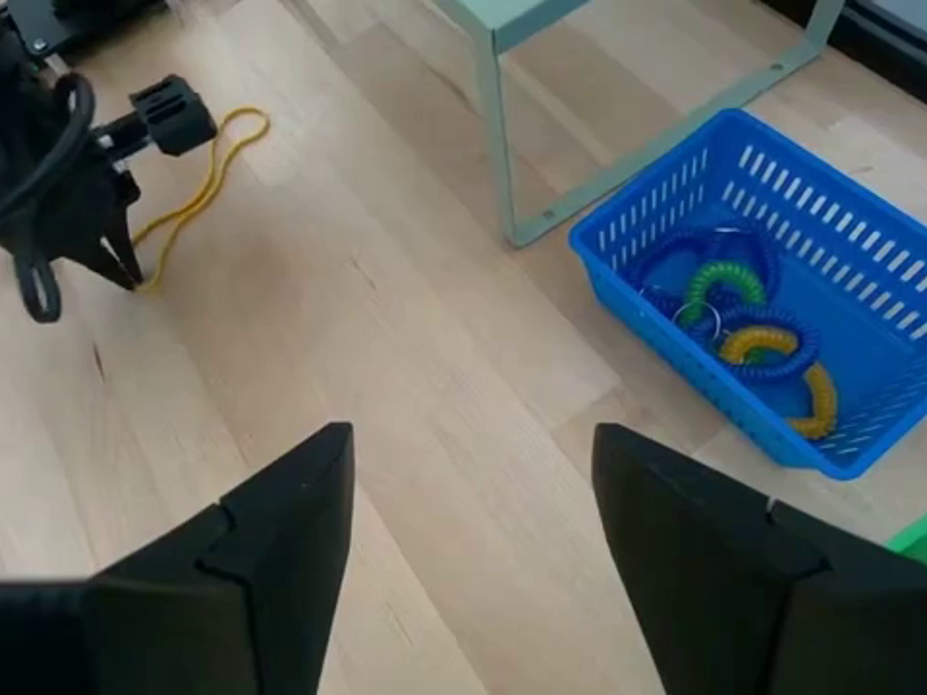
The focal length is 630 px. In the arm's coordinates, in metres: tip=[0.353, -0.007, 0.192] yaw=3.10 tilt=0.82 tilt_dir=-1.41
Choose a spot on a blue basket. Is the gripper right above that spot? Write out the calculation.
Blue basket: at (889, 290)
Spot straight below the gripper: (536, 569)
Gap right in the image ≈ 0.172 m
Gap up in the image ≈ 0.119 m
Image right, in the arm's axes = (cos(yaw), sin(yaw)) = (cos(3.10), sin(3.10)) = (-0.999, 0.042)
Image up, in the arm's axes = (-sin(yaw), cos(yaw)) = (-0.042, -0.999)
Move = gap right * image right + gap up * image up = 0.172 * (-0.999, 0.042) + 0.119 * (-0.042, -0.999) = (-0.177, -0.112) m
Goal = tip + move = (0.353, -0.007) + (-0.177, -0.112) = (0.176, -0.119) m
Length of the move = sqrt((-0.177)^2 + (-0.112)^2) = 0.209 m
Lined up (within 0.02 m)? 0.209 >= 0.02, so no
